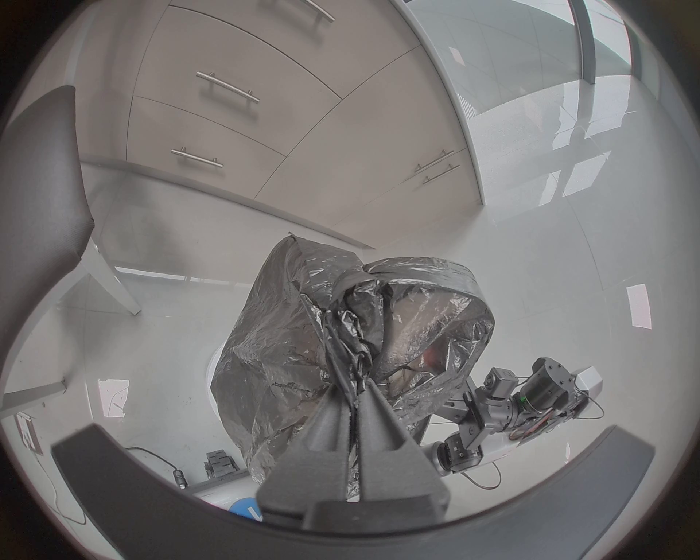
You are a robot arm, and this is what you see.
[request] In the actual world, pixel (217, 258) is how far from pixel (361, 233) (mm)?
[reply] It comes to 682 millimeters.
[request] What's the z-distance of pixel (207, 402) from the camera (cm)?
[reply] Around 40.5 centimeters.
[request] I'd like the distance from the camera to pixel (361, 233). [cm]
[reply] 97.5 centimeters from the camera.
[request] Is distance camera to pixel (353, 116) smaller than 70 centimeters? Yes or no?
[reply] Yes
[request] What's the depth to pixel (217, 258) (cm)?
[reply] 56.4 centimeters.
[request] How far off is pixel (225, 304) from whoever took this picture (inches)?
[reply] The camera is 21.6 inches from pixel (225, 304).
